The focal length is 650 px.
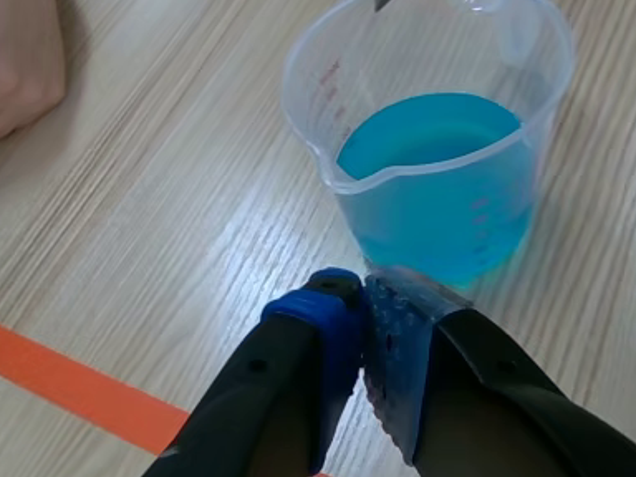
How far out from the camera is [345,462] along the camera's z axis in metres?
0.230

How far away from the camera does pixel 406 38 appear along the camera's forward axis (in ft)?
0.834

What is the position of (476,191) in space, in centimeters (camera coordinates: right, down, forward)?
(4.8, -1.4, 20.0)

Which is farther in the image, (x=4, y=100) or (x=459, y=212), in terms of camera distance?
(x=4, y=100)

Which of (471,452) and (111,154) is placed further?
(111,154)

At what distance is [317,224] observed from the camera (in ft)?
0.961

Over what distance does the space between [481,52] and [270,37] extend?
0.159 metres

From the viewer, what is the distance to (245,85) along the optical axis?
35.8 centimetres

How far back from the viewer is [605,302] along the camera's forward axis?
0.241 m

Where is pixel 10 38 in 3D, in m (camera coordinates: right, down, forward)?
(-0.165, -0.107, 0.351)

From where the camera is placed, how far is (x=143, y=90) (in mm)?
377

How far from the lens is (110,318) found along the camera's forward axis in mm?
291

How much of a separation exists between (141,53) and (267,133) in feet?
0.387

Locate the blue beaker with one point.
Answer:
(431, 163)

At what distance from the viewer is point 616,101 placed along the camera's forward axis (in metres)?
0.293

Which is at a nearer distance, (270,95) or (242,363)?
(242,363)

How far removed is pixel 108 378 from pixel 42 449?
0.126 feet

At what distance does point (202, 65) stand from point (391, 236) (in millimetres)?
201
